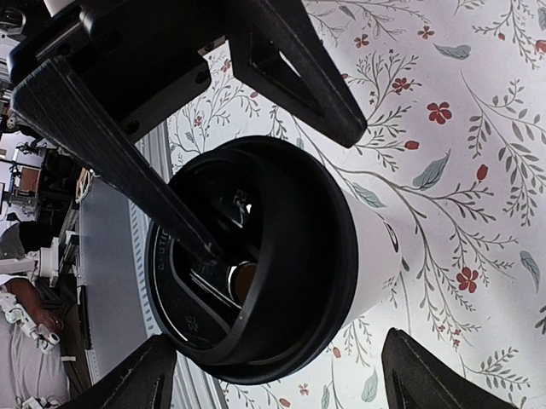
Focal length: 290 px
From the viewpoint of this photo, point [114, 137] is 0.066 meters away.
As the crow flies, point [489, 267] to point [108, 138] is 0.183 meters.
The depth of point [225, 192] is 0.094 meters.
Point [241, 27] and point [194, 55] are 0.028 meters apart.
